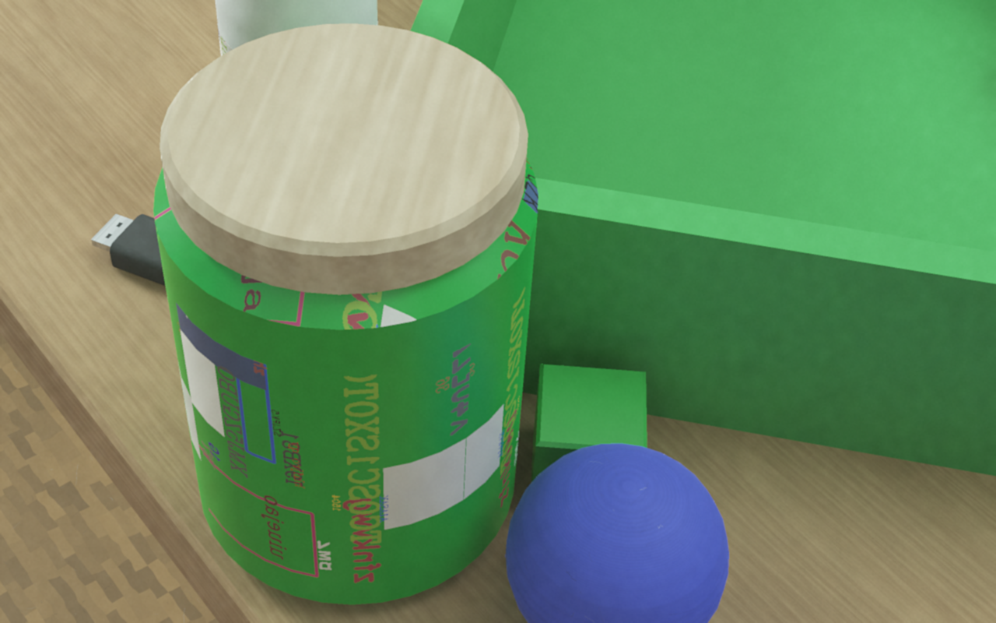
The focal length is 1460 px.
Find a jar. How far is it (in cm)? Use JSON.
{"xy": [349, 304], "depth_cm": 31.1}
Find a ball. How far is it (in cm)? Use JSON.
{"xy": [617, 541], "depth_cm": 34.5}
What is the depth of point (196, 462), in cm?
38.6
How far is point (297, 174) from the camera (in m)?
0.315
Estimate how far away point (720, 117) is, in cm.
54.4
